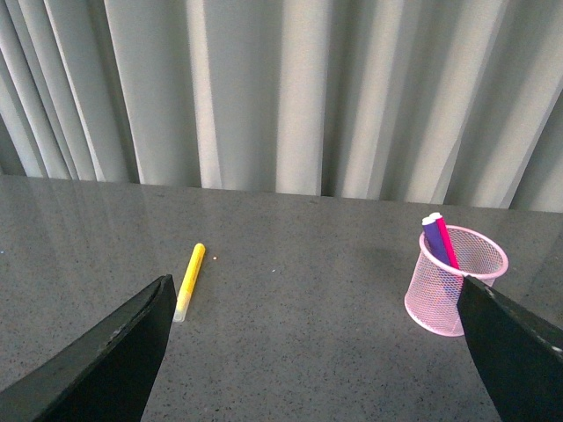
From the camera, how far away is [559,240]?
58.1cm

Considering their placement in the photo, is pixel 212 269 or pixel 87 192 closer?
pixel 212 269

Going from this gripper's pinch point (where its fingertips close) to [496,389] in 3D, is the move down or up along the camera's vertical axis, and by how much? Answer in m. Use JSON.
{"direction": "down", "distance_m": 0.021}

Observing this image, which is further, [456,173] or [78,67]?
[456,173]

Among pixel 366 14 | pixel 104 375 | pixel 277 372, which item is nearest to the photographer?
pixel 104 375

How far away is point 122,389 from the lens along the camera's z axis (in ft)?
0.24

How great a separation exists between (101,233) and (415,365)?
47.4 centimetres

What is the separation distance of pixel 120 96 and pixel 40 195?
24.0 centimetres

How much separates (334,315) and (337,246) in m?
0.14

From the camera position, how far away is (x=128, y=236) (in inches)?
21.29

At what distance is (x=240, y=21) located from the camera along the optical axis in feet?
1.72

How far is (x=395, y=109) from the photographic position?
23.14 inches

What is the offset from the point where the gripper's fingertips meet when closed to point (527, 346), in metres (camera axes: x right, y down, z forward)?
(0.044, 0.007, -0.026)

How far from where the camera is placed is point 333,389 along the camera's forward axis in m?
0.34

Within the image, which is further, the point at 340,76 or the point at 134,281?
the point at 340,76

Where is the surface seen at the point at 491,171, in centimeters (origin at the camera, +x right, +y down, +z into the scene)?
(38.4, -8.1, 63.7)

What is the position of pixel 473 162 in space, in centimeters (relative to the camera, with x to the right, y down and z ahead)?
(35.9, -10.1, 65.1)

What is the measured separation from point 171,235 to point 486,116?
0.57 metres

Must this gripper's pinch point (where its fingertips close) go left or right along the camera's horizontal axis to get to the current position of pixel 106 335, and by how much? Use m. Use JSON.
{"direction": "left", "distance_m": 0.045}

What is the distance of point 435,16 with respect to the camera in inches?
20.89

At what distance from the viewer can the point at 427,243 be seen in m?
0.39

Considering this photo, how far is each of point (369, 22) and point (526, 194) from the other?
1.499ft

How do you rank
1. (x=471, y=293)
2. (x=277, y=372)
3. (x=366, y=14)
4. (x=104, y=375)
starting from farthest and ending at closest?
(x=366, y=14)
(x=277, y=372)
(x=471, y=293)
(x=104, y=375)

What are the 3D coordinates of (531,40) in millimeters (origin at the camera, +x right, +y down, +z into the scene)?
(379, -267, 527)

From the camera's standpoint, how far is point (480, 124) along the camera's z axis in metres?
0.61

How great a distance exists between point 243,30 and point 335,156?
10.54 inches

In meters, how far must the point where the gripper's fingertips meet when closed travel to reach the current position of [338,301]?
0.35
